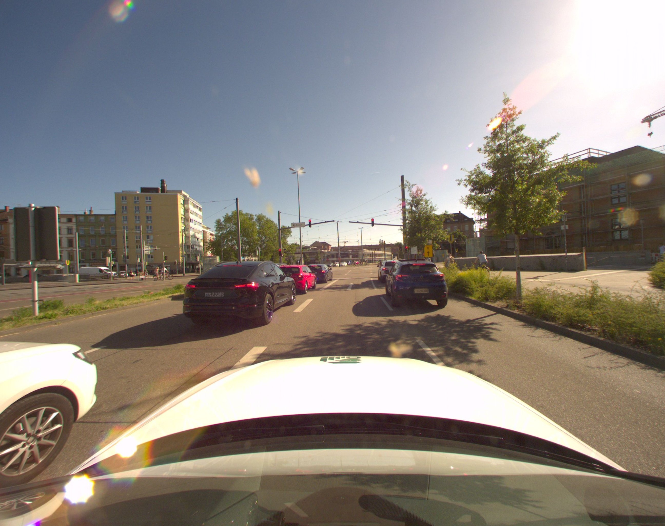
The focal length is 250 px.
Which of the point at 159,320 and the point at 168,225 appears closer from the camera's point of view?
the point at 159,320

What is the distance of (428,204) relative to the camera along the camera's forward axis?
18.5 m

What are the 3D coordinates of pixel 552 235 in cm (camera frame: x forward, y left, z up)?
(3391, -2937, 351)

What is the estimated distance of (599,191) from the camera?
30.9m

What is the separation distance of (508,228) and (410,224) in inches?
492

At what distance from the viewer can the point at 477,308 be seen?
7.72 meters

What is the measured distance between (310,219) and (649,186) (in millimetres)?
37219

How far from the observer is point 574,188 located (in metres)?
32.6

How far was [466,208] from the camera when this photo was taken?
9.16m

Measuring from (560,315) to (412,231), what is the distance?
44.4 ft

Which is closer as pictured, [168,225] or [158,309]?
[158,309]

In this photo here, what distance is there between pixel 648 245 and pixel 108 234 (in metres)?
103

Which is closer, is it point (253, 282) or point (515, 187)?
point (253, 282)

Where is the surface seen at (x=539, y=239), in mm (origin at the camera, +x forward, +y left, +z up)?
(36236, -29415, 3189)

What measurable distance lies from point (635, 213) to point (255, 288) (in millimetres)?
42591

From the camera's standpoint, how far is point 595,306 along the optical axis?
16.6ft

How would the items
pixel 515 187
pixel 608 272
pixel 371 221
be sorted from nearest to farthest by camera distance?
pixel 515 187 → pixel 608 272 → pixel 371 221

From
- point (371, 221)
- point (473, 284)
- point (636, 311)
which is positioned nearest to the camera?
point (636, 311)

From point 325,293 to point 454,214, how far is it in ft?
39.1

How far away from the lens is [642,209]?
2765 centimetres

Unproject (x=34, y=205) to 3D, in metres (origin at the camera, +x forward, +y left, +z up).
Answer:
(7.40, 8.99, 1.65)

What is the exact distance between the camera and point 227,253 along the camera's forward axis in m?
77.9

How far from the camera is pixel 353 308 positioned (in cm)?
823
